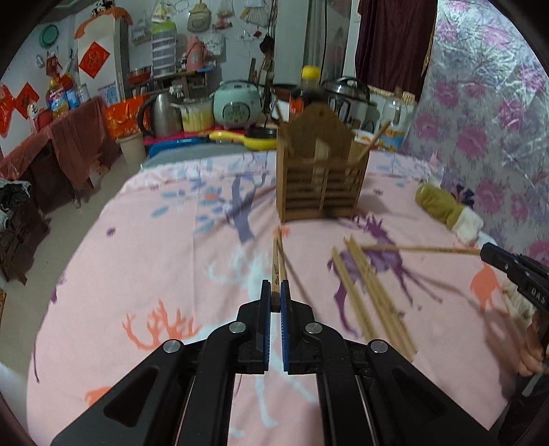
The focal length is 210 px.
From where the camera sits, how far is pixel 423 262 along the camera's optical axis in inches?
11.77

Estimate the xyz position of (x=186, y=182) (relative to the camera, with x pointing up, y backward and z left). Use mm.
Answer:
(125, -470, 216)

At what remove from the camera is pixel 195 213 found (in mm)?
371

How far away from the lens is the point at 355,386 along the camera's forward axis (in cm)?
4.4

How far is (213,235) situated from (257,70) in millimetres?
2297

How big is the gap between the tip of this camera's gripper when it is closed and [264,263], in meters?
0.16

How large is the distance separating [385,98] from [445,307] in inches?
38.91

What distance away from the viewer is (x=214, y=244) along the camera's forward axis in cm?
31.4

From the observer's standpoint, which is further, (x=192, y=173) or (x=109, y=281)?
(x=192, y=173)

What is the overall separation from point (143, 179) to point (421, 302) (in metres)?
0.66

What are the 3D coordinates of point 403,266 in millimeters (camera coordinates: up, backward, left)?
(-53, -293, -207)

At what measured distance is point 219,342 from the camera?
6.4 centimetres

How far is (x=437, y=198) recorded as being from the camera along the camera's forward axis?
38.4 centimetres

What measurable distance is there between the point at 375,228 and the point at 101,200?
1.79 m

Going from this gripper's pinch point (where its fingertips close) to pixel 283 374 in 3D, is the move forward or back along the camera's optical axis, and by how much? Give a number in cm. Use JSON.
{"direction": "forward", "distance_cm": 4.9}

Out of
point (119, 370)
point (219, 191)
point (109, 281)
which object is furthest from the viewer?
point (219, 191)

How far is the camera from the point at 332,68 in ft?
4.56

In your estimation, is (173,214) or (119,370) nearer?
(119,370)

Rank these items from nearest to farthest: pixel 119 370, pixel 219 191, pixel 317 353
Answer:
1. pixel 317 353
2. pixel 119 370
3. pixel 219 191

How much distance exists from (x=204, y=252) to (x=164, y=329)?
0.13m

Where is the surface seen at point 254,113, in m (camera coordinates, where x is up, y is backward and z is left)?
(0.525, -0.809, 0.094)

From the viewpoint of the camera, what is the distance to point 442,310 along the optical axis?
22.8 centimetres

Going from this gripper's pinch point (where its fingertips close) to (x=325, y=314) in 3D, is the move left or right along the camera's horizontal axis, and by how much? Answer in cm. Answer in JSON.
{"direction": "right", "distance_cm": 6.0}

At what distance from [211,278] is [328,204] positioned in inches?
9.08

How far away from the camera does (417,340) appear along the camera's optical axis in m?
0.20

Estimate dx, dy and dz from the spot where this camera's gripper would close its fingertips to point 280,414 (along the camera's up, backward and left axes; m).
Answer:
(-0.137, -0.015, -0.005)
